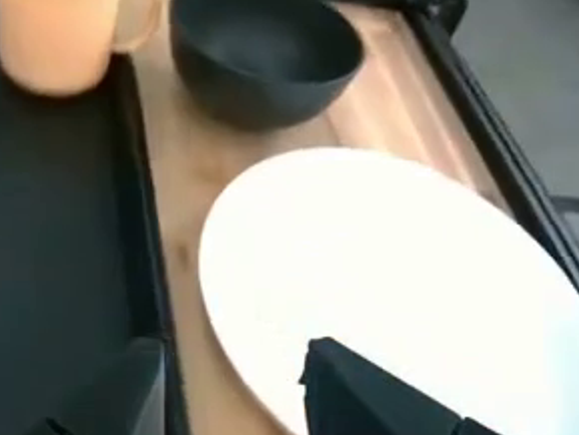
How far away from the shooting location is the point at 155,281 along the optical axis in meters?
0.373

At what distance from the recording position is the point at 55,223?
15.69 inches

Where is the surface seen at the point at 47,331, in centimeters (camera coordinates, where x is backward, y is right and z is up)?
(-35.0, -13.7, -6.5)

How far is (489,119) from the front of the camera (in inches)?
24.20

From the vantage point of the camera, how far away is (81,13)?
436 mm

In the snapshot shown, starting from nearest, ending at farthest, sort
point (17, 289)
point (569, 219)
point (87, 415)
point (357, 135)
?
1. point (87, 415)
2. point (17, 289)
3. point (357, 135)
4. point (569, 219)

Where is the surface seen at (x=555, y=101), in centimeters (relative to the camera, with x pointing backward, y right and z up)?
(-244.7, 90.9, 39.7)

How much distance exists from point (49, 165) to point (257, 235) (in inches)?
5.93

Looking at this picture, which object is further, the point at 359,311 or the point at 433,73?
the point at 433,73

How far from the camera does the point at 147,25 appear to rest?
50.0 cm

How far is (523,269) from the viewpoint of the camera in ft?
1.560

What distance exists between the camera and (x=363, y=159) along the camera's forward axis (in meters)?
0.503

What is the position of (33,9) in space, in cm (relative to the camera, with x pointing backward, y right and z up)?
(-42.2, -17.1, 13.9)

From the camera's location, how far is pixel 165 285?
1.233 feet

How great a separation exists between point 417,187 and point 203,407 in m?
0.252

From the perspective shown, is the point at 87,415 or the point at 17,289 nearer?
the point at 87,415

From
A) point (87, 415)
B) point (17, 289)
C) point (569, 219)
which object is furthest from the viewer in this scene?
point (569, 219)

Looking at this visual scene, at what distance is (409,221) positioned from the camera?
502mm

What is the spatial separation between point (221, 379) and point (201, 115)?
9.34 inches

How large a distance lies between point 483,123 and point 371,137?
10.7 centimetres

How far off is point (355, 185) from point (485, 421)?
0.187 metres

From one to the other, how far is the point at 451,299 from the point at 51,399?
0.275 m

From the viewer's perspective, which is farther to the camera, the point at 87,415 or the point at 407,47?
the point at 407,47
